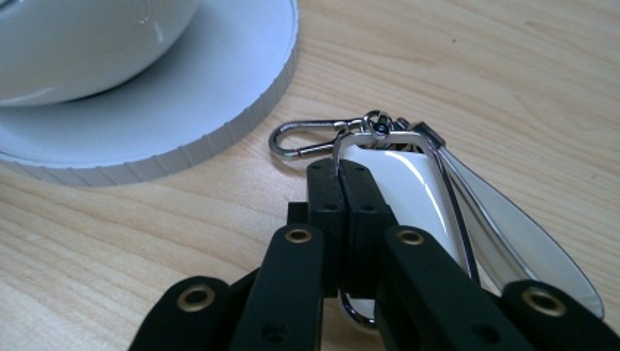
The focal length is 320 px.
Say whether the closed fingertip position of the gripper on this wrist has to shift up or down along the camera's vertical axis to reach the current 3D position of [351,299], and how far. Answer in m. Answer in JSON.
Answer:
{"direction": "down", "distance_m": 0.027}

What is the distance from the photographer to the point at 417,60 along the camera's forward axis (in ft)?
0.557

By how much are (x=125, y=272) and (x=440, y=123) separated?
0.487 feet

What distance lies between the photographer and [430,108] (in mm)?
156

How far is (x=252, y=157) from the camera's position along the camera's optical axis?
13.8 centimetres

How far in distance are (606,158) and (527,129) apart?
3.7 centimetres

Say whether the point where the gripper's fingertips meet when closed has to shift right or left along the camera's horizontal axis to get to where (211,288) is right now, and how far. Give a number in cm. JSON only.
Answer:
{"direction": "left", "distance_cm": 2.7}

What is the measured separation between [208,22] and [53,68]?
8.1 cm

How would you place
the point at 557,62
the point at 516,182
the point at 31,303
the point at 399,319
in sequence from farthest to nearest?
1. the point at 557,62
2. the point at 516,182
3. the point at 31,303
4. the point at 399,319

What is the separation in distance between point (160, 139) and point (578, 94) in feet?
0.676

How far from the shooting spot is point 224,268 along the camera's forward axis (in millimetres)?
118

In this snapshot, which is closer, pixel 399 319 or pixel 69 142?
pixel 399 319

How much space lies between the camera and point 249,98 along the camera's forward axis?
0.442ft

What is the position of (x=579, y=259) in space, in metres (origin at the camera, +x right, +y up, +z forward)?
(0.109, -0.034, 0.127)

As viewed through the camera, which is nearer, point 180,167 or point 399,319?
point 399,319

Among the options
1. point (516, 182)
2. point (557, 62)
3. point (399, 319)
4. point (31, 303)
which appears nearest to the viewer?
point (399, 319)

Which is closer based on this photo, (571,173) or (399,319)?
(399,319)

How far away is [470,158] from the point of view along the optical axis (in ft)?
0.474

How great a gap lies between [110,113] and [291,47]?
83 millimetres

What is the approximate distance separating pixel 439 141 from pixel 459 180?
0.059 feet

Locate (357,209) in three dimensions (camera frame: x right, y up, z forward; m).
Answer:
(0.012, -0.009, 0.079)

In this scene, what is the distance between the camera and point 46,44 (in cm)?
8.2

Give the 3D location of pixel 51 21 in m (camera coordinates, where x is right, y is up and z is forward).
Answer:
(-0.064, 0.038, 0.079)

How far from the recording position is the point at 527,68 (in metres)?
0.172

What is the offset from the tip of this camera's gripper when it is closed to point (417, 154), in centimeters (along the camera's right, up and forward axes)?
(3.2, 1.4, 0.7)

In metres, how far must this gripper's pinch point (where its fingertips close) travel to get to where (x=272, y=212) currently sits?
0.029

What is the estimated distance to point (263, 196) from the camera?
5.14 inches
